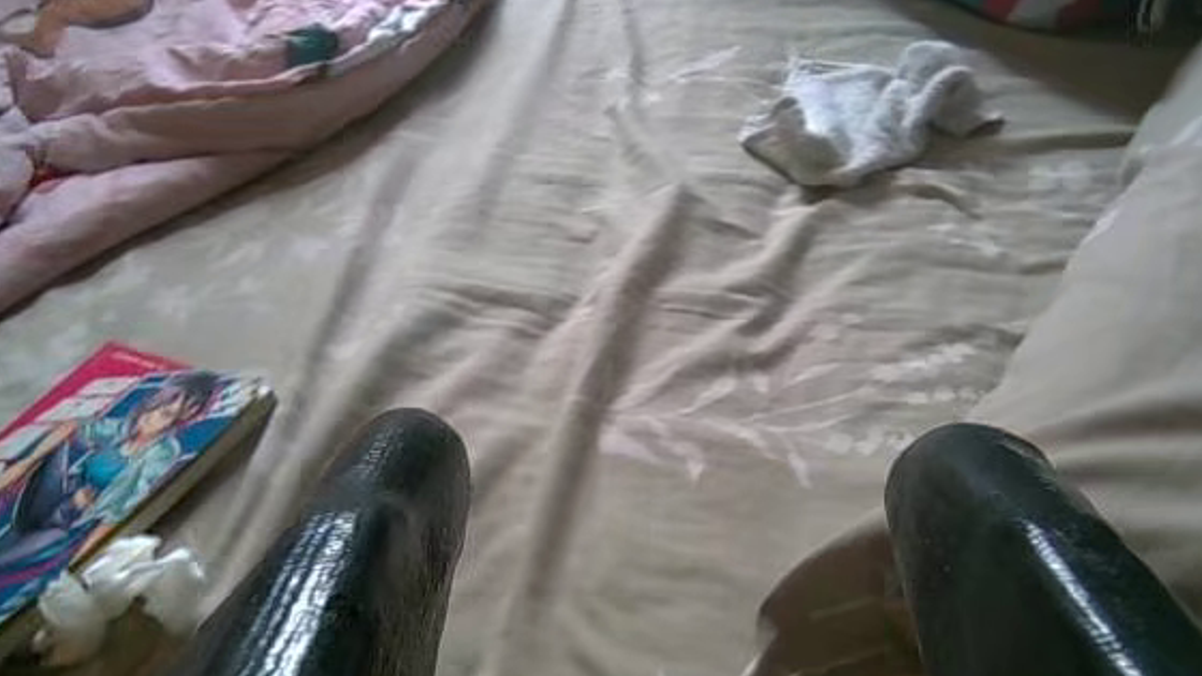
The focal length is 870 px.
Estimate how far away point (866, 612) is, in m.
0.350
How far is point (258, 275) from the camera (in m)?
0.612
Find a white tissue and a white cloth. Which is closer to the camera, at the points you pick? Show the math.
White tissue: at (78, 608), depth: about 40.7 cm
White cloth: at (846, 123), depth: about 64.1 cm
Compare the depths: 40.7 < 64.1
Answer: white tissue
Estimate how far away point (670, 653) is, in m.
0.392
